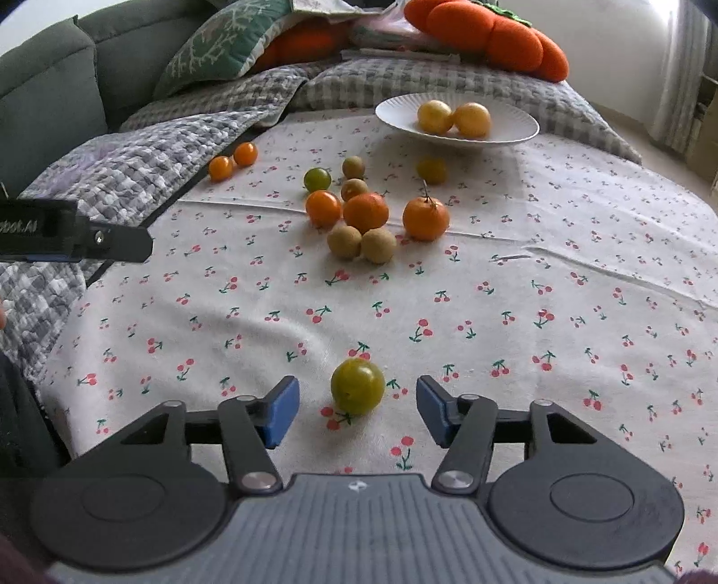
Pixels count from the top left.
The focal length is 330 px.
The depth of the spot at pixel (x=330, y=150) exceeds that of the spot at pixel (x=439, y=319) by 0.184 metres.
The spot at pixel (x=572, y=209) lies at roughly 0.291 metres from the camera.
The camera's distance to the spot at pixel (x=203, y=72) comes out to 0.510 metres.
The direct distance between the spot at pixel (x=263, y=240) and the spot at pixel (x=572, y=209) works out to 0.317 metres.
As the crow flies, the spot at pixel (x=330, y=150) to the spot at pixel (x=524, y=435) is 0.403 metres.
